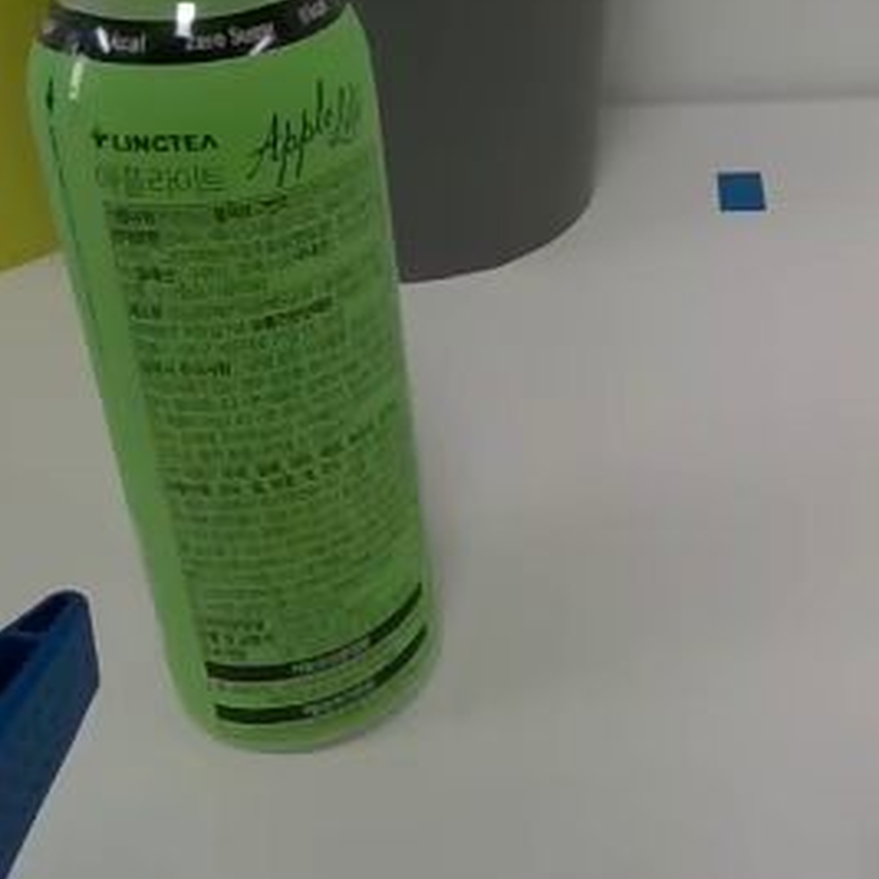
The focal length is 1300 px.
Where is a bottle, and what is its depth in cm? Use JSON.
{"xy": [212, 156], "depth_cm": 21.9}
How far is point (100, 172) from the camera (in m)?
0.220
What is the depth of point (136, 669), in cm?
31.0
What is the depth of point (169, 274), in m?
0.228
